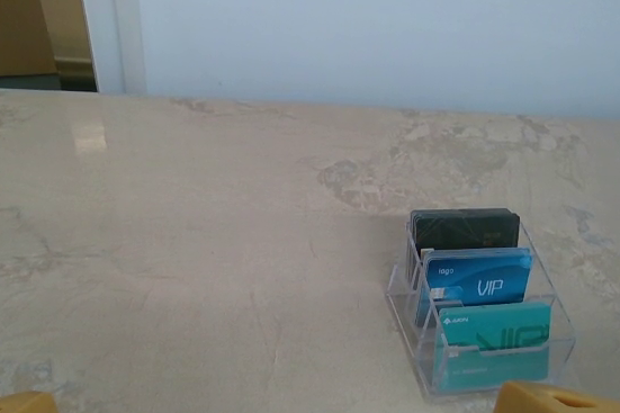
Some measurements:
(1) Are the gripper fingertips closer than 6 inches to the teal credit card at (493, 331)?
Solution: no
(2) How much distance separates the camera from the blue credit card at (488, 275)? Use inches. No need to be exact.
Solution: I'd say 13 inches.
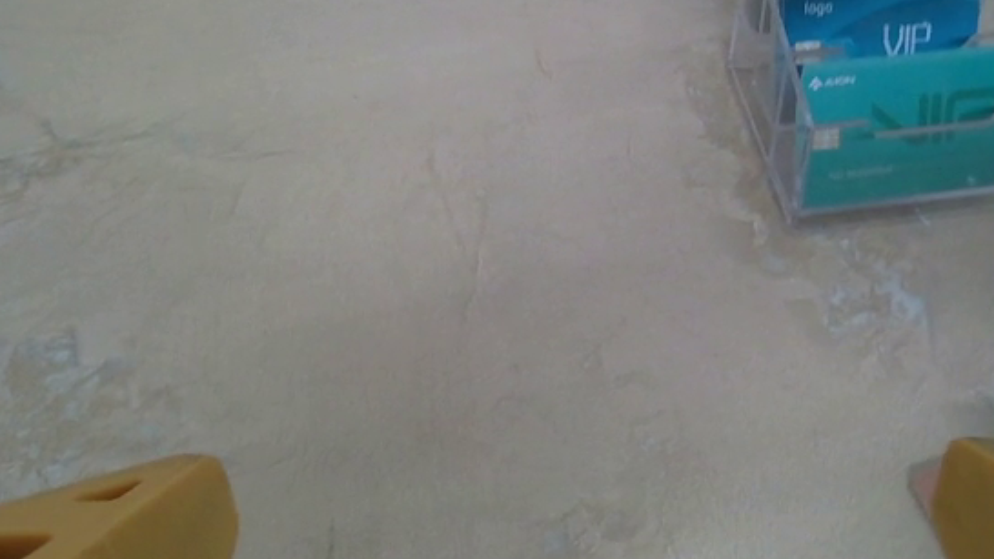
(3) Are the gripper fingertips closer than 4 inches to the teal card?
Solution: no
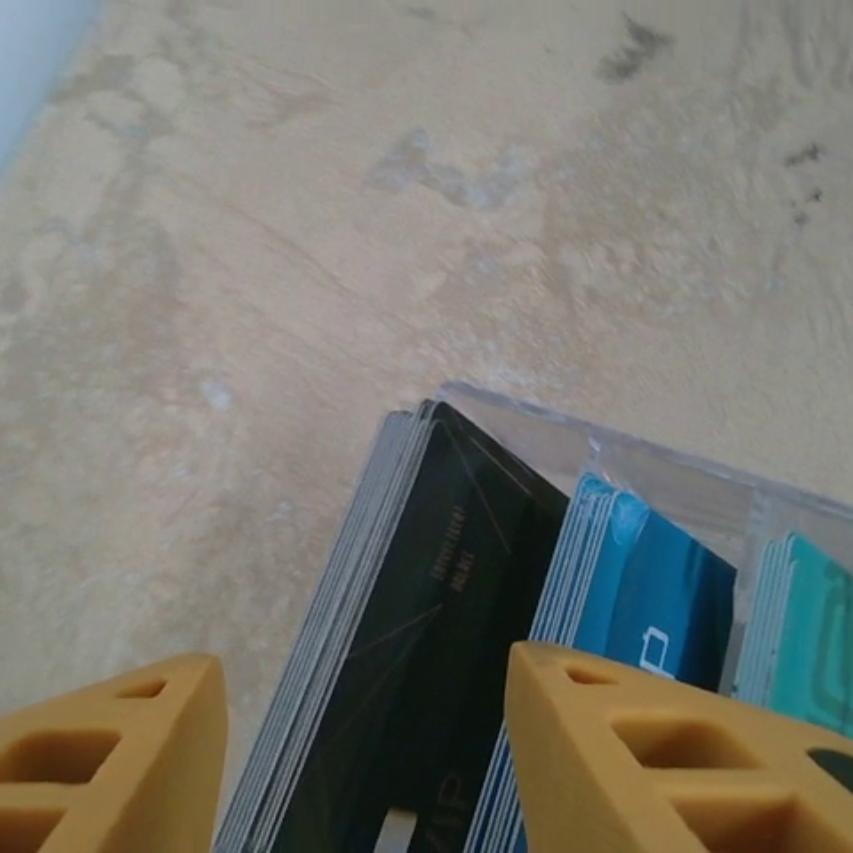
(4) Are the gripper fingertips closer than 6 inches to the teal card?
Solution: yes
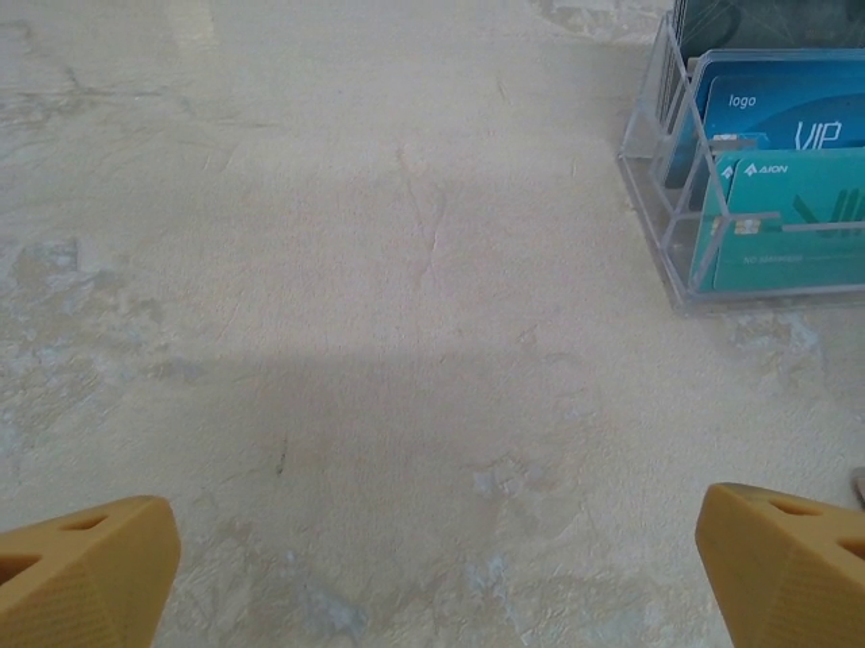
(5) Are the gripper fingertips closer than 10 inches to the teal-green plastic card at (815, 188)?
Solution: yes
